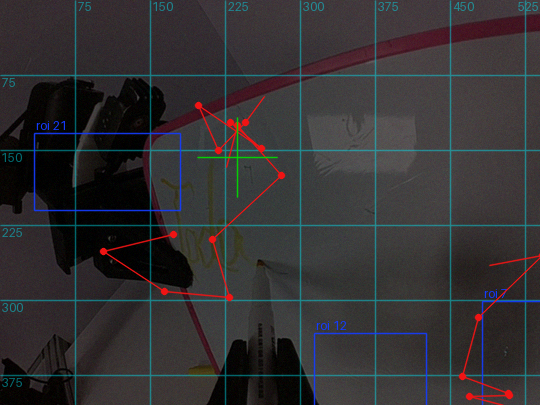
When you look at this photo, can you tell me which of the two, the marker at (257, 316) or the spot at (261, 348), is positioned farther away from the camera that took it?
marker at (257, 316)

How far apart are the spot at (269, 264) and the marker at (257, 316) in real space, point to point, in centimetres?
3.4

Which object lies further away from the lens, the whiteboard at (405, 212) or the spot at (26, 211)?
spot at (26, 211)

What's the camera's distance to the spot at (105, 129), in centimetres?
15.8

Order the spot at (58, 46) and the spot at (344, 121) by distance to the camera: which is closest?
spot at (344, 121)

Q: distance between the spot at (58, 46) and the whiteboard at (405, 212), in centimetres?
61.1

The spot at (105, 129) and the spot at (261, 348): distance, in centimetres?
15.2

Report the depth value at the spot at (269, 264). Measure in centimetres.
14.0

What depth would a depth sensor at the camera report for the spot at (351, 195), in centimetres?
10.7

